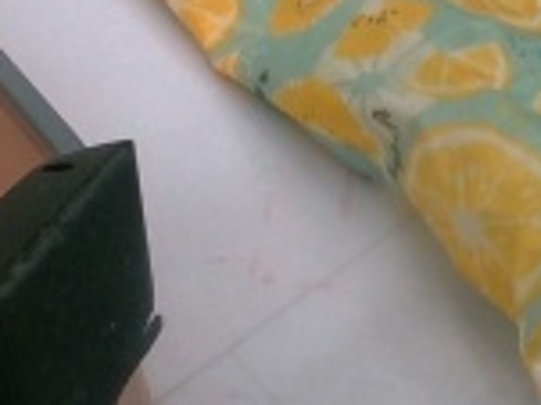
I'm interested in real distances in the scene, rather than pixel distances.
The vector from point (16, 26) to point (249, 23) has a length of 0.082 m.
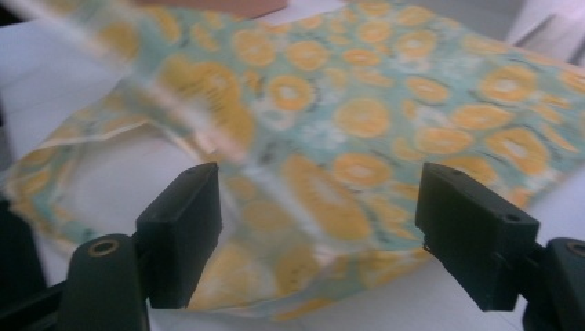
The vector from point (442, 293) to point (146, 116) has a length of 0.286 m.
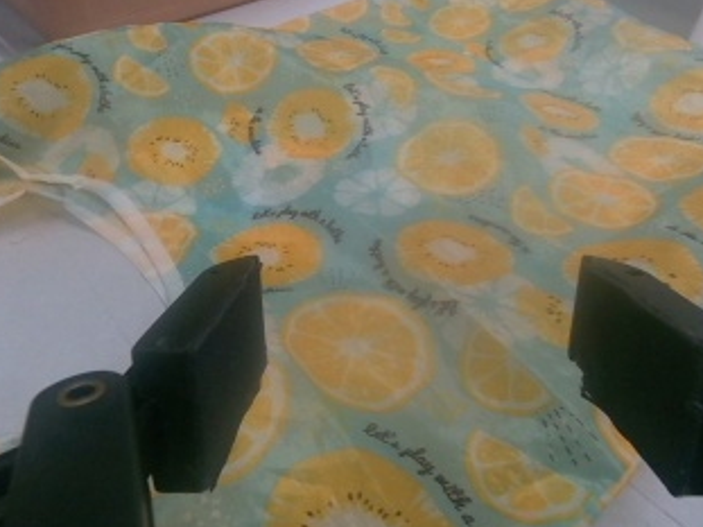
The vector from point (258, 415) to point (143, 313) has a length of 0.084 m.
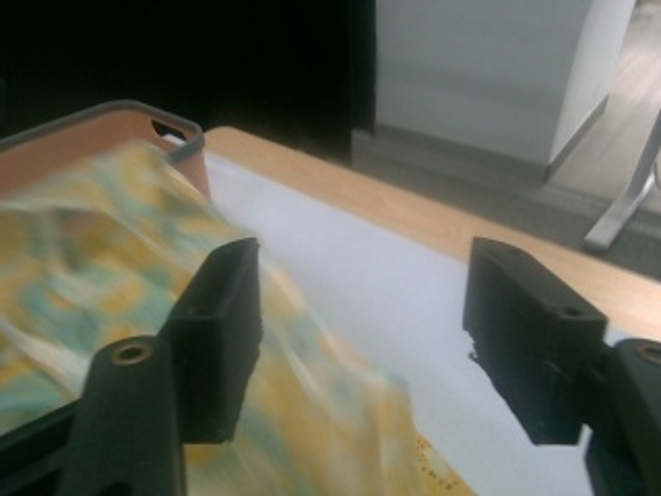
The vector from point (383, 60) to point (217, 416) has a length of 1.932 m.
